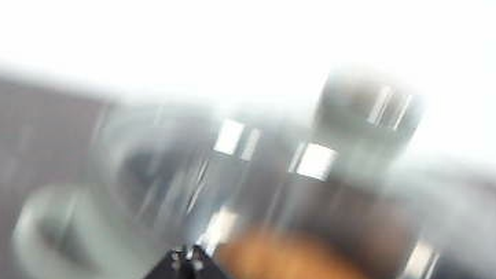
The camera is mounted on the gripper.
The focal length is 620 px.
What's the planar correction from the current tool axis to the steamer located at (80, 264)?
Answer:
0.042 m to the left / 0.061 m down
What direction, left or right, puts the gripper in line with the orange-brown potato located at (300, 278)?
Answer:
Right
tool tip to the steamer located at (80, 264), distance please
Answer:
0.124 m
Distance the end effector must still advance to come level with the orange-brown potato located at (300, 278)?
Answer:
0.180 m
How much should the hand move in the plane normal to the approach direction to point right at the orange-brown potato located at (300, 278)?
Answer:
0.063 m to the right / 0.120 m down
